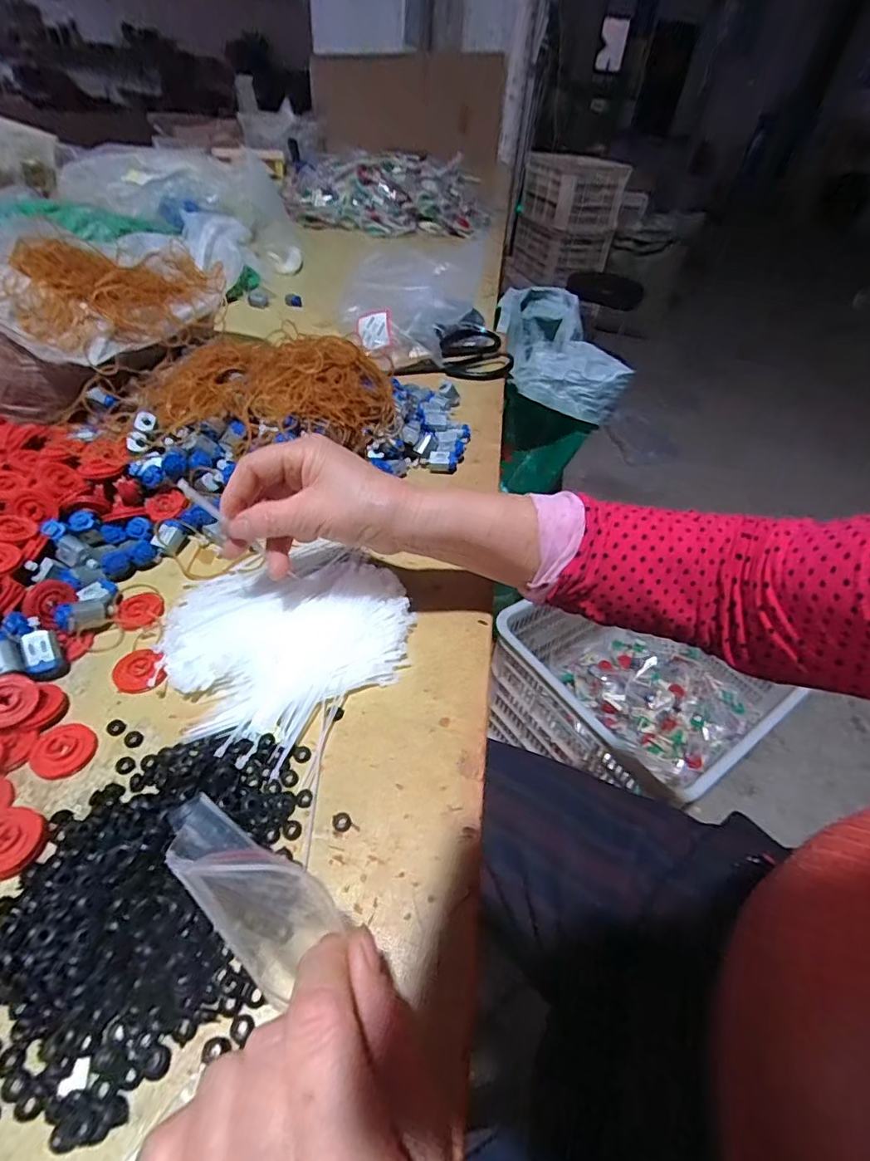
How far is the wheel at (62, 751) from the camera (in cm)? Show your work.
Edges: (29, 753), (95, 752)
Physical span parallel to the image plane ≈ 3.9 cm
Apparent span = √((95 − 29)² + (753 − 752)²) = 66 px
Focal length ≈ 540 px
Depth = focal length × physical span / apparent span = 540 × 3.9 / 66 = 31.9 cm
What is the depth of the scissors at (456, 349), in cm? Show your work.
Edges: (396, 368), (507, 376)
Physical span parallel to the image plane ≈ 15.0 cm
Apparent span = √((507 − 396)² + (376 − 368)²) = 111 px
Depth = focal length × physical span / apparent span = 540 × 15.0 / 111 = 73.0 cm
